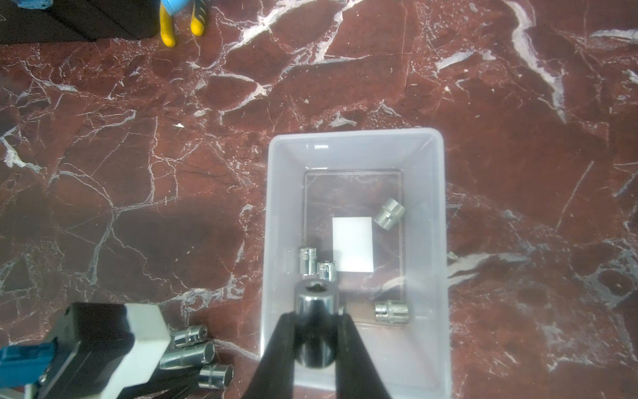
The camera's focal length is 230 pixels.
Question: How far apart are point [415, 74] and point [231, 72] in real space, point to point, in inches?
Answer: 7.5 in

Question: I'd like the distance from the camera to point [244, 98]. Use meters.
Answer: 0.240 m

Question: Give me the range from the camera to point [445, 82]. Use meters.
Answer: 0.210 m

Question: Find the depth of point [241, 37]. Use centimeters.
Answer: 24.8 cm

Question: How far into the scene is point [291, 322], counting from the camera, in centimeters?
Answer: 8.6 cm

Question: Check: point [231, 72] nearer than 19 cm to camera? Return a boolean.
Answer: False

